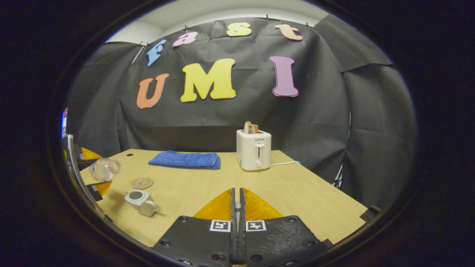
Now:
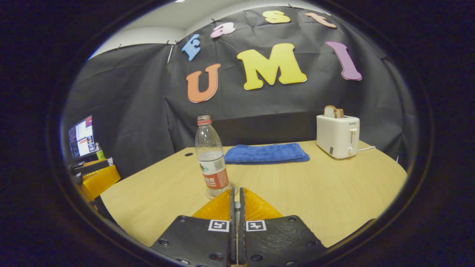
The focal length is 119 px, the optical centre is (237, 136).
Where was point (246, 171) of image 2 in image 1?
[164, 172]
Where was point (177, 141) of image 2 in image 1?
[124, 142]
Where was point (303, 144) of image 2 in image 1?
[223, 154]
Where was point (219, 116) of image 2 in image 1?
[156, 123]
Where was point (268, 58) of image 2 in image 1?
[207, 72]
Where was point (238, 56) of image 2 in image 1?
[183, 69]
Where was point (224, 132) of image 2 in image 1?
[161, 138]
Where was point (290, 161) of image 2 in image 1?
[201, 168]
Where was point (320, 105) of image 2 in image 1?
[242, 120]
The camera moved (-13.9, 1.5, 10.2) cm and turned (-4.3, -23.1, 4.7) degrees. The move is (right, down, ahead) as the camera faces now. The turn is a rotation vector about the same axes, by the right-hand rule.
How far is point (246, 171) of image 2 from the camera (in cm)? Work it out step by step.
In image 1: (164, 172)
Lens distortion: too large to triangulate
Depth ~ 41.5 cm
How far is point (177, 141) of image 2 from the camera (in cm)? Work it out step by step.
In image 1: (124, 142)
Lens distortion: too large to triangulate
Depth ~ 93.7 cm
